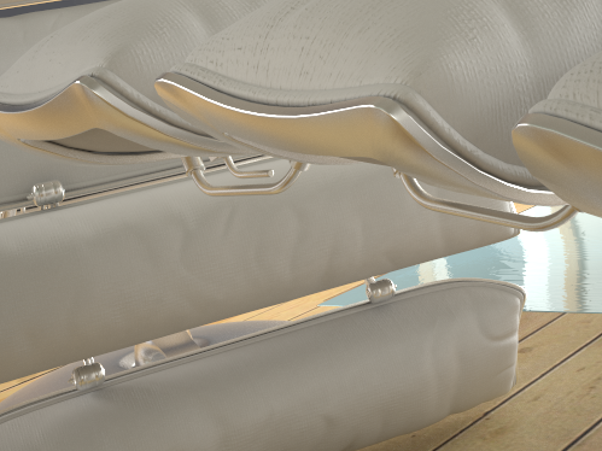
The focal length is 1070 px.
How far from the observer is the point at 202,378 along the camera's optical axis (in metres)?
0.95

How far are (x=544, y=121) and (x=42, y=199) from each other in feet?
2.33

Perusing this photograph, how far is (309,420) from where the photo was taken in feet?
3.16

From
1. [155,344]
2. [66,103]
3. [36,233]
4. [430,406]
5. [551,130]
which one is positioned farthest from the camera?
[155,344]

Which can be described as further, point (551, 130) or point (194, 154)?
point (194, 154)

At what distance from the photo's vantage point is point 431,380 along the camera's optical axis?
3.28ft

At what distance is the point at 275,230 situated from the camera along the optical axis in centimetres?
91

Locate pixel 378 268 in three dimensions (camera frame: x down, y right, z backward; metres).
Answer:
(0.04, 0.07, -0.97)

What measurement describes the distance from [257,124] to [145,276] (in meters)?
0.54

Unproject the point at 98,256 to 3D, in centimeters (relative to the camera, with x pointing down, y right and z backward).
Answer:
(2, -16, -86)

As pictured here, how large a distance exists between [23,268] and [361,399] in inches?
12.8

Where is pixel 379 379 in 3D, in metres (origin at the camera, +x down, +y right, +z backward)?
(0.14, 0.07, -0.98)

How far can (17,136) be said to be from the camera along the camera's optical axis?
50 cm

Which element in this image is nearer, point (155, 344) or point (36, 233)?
point (36, 233)

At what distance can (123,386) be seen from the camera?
3.09ft

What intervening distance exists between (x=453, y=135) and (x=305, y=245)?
61 cm

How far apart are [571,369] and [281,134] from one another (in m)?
0.90

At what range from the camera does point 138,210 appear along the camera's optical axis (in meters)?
0.89

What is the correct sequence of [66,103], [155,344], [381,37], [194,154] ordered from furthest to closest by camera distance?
1. [155,344]
2. [194,154]
3. [66,103]
4. [381,37]

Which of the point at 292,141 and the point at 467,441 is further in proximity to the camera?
the point at 467,441

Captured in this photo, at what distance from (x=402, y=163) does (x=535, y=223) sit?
101mm

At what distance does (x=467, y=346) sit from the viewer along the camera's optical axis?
1.02 meters

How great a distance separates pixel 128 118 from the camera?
43 centimetres
